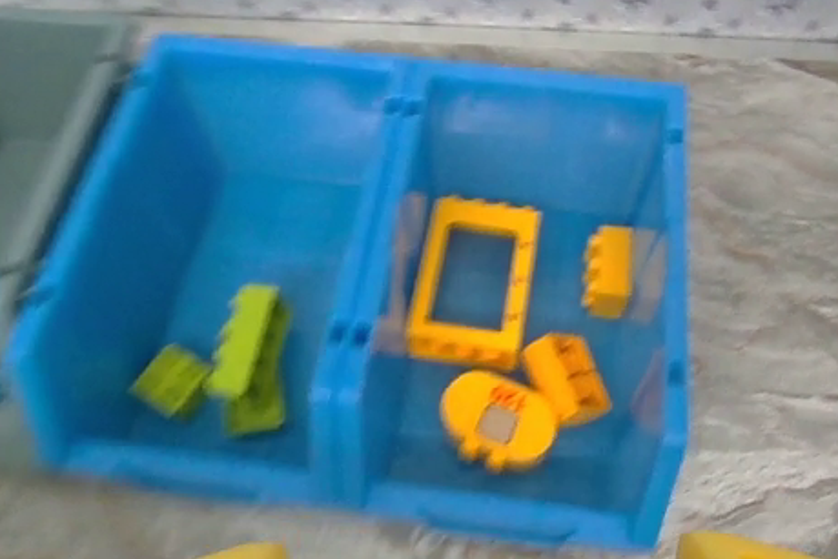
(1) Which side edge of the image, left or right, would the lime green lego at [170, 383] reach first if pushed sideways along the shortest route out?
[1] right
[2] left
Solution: 2
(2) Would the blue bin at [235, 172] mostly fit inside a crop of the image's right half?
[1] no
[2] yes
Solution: 1
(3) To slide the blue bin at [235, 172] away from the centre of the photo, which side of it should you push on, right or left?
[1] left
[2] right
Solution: 2
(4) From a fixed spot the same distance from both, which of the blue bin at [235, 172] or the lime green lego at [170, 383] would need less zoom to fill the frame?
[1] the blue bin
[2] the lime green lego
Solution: 1
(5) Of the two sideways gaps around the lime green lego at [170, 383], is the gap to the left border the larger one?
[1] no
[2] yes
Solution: 1
